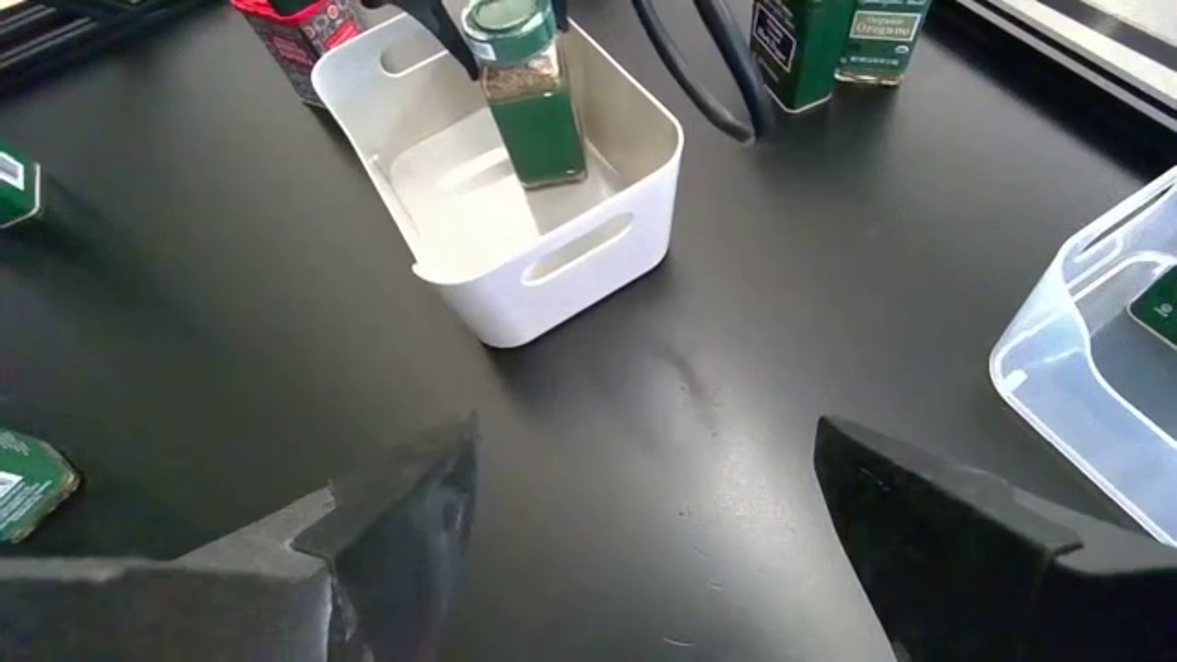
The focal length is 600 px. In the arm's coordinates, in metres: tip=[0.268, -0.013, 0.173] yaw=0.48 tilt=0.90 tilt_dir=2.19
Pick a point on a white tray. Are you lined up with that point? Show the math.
White tray: at (552, 276)
Going straight down, the gripper lands at: (687, 577)
Offset right in the image ~ -0.052 m
Offset up in the image ~ 0.127 m
Image right, in the arm's axes = (cos(yaw), sin(yaw)) = (cos(0.48), sin(0.48)) = (0.887, 0.462)
Image up, in the arm's axes = (-sin(yaw), cos(yaw)) = (-0.462, 0.887)
Move = offset right * image right + offset up * image up = -0.052 * (0.887, 0.462) + 0.127 * (-0.462, 0.887) = (-0.105, 0.089) m
New position = tip + move = (0.268, -0.013) + (-0.105, 0.089) = (0.163, 0.076) m
Distance to move = sqrt((-0.105)**2 + 0.089**2) = 0.138 m
Lined up (within 0.02 m)? 0.138 >= 0.02, so no
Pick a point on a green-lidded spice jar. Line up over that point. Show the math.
Green-lidded spice jar: at (528, 102)
Going straight down, the gripper lands at: (687, 577)
Offset right in the image ~ -0.063 m
Offset up in the image ~ 0.224 m
Image right, in the arm's axes = (cos(yaw), sin(yaw)) = (cos(0.48), sin(0.48)) = (0.887, 0.462)
Image up, in the arm's axes = (-sin(yaw), cos(yaw)) = (-0.462, 0.887)
Move = offset right * image right + offset up * image up = -0.063 * (0.887, 0.462) + 0.224 * (-0.462, 0.887) = (-0.159, 0.170) m
New position = tip + move = (0.268, -0.013) + (-0.159, 0.170) = (0.109, 0.157) m
Distance to move = sqrt((-0.159)**2 + 0.170**2) = 0.233 m
Lined up already (within 0.02 m)? 0.233 >= 0.02, so no
